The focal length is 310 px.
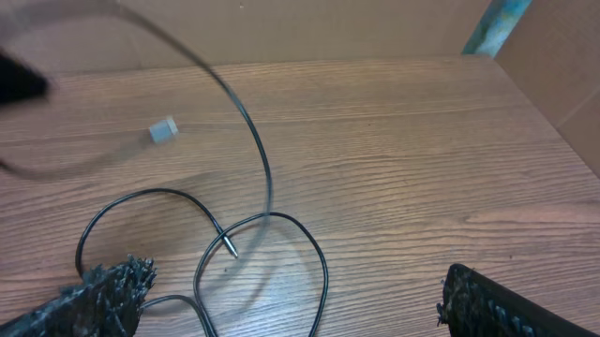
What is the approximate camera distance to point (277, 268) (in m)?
0.371

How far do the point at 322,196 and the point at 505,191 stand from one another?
27.9 centimetres

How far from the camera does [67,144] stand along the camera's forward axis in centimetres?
46.2

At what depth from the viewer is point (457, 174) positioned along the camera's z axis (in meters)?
0.469

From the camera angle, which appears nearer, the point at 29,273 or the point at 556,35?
the point at 29,273

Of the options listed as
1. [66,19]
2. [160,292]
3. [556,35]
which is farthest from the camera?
[556,35]

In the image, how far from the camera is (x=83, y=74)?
0.559m

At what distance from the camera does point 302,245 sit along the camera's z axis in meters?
0.389

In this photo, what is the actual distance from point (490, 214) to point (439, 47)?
15.42 inches

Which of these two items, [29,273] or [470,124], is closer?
[29,273]

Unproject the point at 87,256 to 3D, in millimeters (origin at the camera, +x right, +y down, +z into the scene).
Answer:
(-254, 109, 366)

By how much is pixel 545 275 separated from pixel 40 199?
2.187 feet

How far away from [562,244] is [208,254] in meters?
0.469

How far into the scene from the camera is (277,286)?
35.8cm

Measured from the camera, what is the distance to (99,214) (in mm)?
397

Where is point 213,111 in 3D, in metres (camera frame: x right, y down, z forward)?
(-0.144, -0.094, 0.520)

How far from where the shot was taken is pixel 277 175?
451 millimetres
